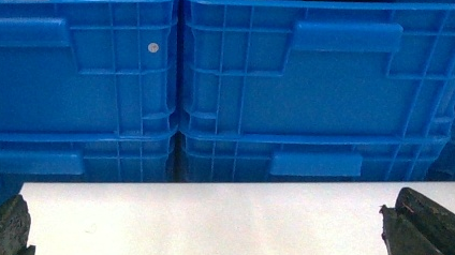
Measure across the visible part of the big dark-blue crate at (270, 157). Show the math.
Real span ≈ 29.5 cm
Edges: (183, 155), (432, 162)
Span in the image = √((432 − 183)² + (162 − 155)²) = 249 px
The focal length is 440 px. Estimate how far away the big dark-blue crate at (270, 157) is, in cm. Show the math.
Depth = focal length × real span ÷ span in the image = 440 × 29.5 ÷ 249 = 52.1 cm
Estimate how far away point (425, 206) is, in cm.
9.1
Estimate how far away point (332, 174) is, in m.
0.497
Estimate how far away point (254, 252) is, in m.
0.412
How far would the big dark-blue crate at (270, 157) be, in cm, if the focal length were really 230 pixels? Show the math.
Depth = focal length × real span ÷ span in the image = 230 × 29.5 ÷ 249 = 27.2 cm
